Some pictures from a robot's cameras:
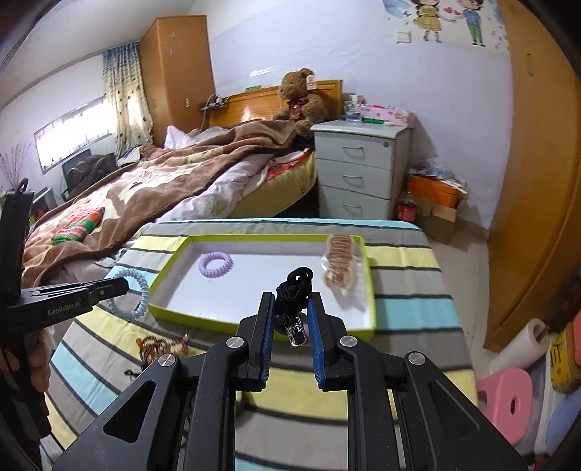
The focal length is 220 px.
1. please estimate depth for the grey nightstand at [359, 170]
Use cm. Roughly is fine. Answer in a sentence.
The grey nightstand at [359, 170] sits about 93 cm away.
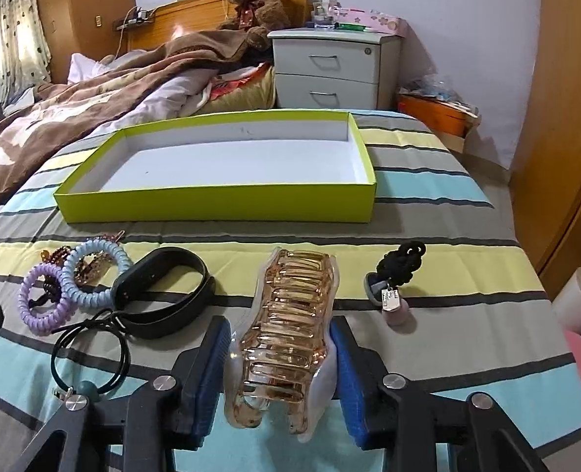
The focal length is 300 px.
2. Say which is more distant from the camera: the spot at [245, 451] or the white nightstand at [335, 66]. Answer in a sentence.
The white nightstand at [335, 66] sits farther back.
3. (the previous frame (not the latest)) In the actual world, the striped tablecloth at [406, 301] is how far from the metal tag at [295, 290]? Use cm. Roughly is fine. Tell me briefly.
Looks like 20 cm.
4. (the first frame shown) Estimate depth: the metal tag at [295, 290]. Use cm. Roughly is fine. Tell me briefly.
Roughly 12 cm from the viewpoint.
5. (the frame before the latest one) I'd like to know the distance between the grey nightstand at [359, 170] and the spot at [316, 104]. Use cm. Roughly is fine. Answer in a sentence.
My estimate is 45 cm.
